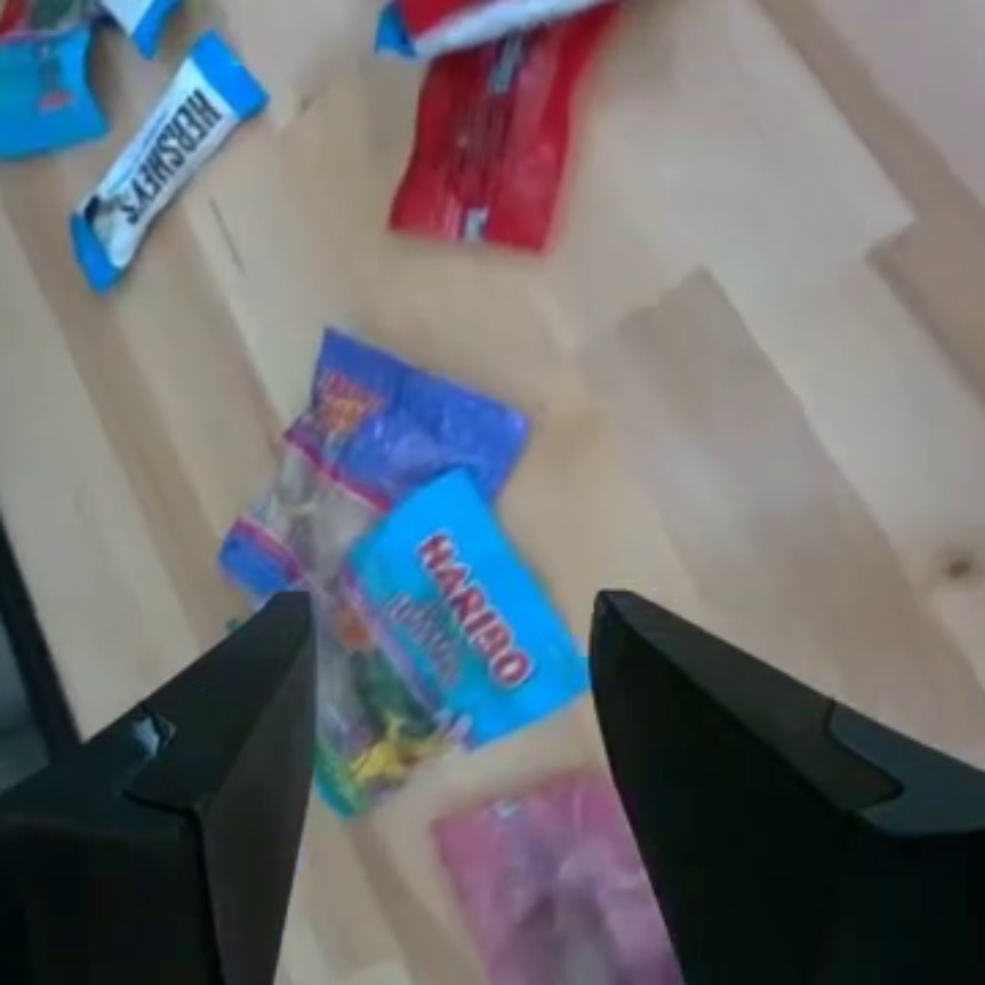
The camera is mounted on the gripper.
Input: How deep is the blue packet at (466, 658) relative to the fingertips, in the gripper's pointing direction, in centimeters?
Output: 12.1
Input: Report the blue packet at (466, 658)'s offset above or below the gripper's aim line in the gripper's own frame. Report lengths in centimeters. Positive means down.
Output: +7.6
